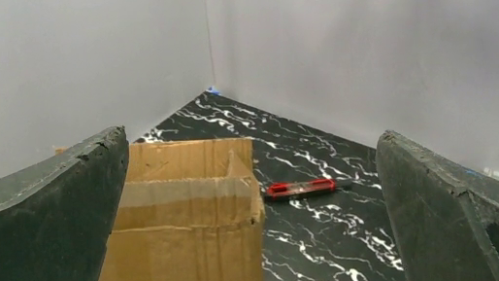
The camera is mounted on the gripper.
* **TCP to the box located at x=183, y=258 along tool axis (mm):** 90
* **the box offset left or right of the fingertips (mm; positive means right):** -90
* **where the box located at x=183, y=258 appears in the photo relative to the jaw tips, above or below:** below
